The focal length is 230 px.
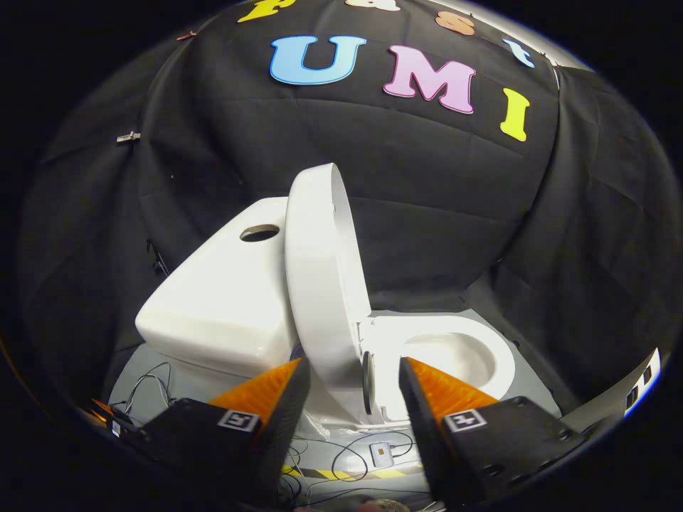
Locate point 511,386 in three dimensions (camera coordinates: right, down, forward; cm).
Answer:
(71.3, 63.6, 63.7)

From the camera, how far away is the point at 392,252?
36.53 inches

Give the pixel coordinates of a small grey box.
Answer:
(382, 456)

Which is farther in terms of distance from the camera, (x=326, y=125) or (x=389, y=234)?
(x=389, y=234)

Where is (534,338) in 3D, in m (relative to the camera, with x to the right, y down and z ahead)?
(1.000, 0.488, 0.826)

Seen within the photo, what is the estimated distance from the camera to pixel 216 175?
68.7 centimetres

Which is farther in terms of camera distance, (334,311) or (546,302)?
(546,302)

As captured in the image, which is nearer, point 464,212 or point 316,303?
point 316,303

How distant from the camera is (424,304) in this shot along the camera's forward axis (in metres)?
1.102

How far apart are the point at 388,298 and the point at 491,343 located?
0.644m

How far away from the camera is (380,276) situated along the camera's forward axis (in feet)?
3.269

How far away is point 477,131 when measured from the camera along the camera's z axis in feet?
2.135

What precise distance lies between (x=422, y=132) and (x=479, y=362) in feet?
2.666

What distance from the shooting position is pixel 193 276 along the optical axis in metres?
0.154

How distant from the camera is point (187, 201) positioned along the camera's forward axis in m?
0.727

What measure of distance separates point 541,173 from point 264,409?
53.37 inches

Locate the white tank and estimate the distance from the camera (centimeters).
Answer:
(225, 299), 13.4 centimeters

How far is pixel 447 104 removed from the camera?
590 millimetres

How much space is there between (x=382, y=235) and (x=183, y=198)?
793mm
